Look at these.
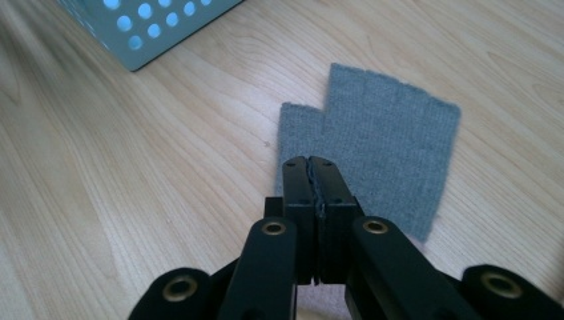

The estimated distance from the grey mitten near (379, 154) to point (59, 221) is 20 centimeters.
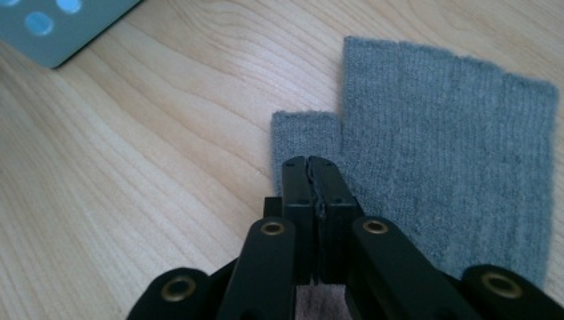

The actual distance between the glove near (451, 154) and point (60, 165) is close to 16 centimeters.
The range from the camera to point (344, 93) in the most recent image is 12 centimeters.
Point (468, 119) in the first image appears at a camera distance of 20 centimeters.
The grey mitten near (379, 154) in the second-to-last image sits 18 centimeters from the camera.
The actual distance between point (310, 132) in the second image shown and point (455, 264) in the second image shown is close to 6 centimeters.
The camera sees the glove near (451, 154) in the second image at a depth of 10 centimeters.
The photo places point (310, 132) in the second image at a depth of 10 centimeters.
